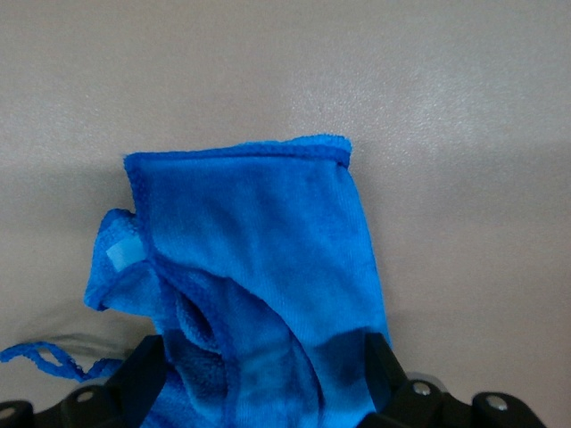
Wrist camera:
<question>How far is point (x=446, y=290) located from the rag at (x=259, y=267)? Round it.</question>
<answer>About 4 inches.</answer>
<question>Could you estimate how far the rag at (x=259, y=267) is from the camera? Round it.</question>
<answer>Maybe 5 inches.</answer>
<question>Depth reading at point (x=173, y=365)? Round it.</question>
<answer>It's 6 inches away.</answer>
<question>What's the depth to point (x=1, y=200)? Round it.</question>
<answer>It's about 6 inches away.</answer>
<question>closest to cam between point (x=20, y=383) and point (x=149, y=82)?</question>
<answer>It's point (x=149, y=82).</answer>
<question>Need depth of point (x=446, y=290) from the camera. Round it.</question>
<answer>About 6 inches.</answer>
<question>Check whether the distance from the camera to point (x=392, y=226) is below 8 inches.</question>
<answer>yep</answer>
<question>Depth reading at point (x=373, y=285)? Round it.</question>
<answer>Close to 6 inches.</answer>
